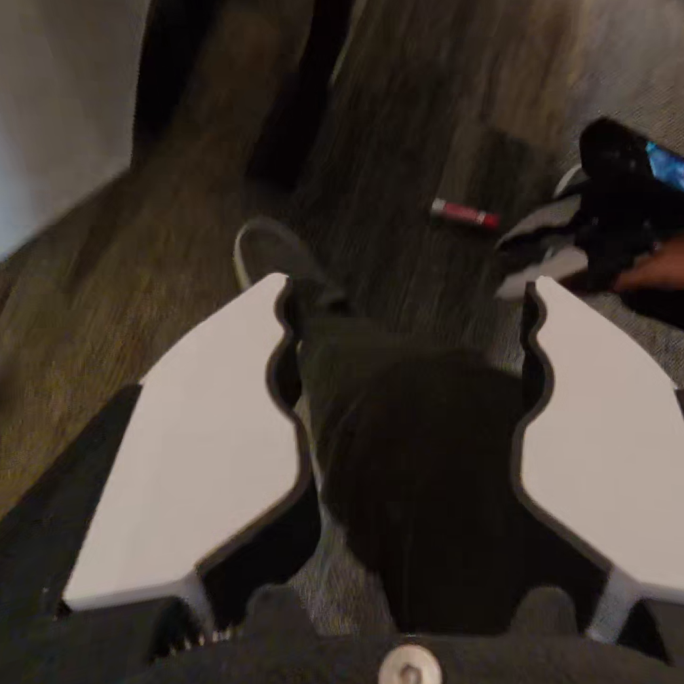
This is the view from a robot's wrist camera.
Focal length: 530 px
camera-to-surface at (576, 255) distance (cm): 39.9
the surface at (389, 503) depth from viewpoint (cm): 38.8
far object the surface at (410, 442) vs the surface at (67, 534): surface at (410, 442)
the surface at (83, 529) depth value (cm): 7.5
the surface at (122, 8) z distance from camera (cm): 48.3
